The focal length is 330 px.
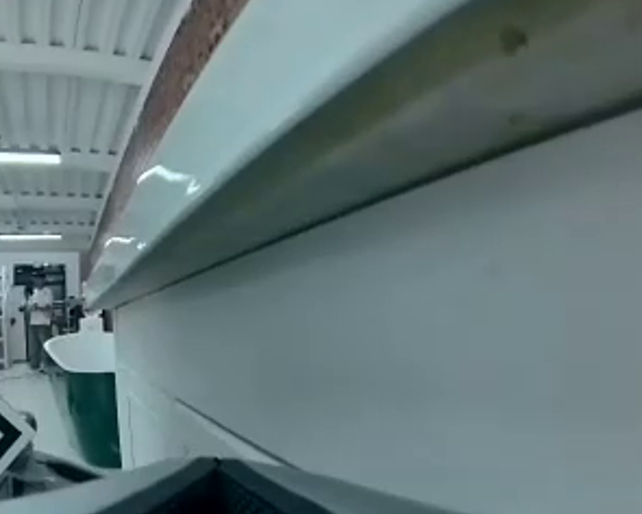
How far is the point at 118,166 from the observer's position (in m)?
3.048

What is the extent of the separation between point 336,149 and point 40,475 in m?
0.263

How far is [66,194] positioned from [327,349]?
17.689 feet

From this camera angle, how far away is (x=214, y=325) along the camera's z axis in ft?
0.553

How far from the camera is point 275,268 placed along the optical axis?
0.408 feet

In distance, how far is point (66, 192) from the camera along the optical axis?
3937 millimetres

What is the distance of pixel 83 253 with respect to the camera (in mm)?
4348

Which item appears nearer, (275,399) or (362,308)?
(362,308)

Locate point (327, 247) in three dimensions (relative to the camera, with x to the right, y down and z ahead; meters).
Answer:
(0.002, -0.003, 0.103)

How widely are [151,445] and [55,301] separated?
507.9 cm

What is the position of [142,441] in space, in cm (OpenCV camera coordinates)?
(-20.9, 22.8, 32.5)

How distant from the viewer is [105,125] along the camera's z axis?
2.981m

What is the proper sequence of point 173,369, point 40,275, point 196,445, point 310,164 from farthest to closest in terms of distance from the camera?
1. point 40,275
2. point 173,369
3. point 196,445
4. point 310,164

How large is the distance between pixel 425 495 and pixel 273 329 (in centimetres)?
7.8

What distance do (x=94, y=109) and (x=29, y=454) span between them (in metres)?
3.653

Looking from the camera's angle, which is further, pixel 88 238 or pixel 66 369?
pixel 88 238

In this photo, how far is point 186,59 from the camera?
5.124 feet

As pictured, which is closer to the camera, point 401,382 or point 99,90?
point 401,382

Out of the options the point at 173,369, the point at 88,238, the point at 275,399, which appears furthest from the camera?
the point at 88,238

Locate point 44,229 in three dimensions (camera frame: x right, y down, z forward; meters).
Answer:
(-4.122, -0.529, 3.879)

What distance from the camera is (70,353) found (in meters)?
1.548

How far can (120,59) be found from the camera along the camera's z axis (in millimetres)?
2192

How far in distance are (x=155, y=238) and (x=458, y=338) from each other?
0.108 meters
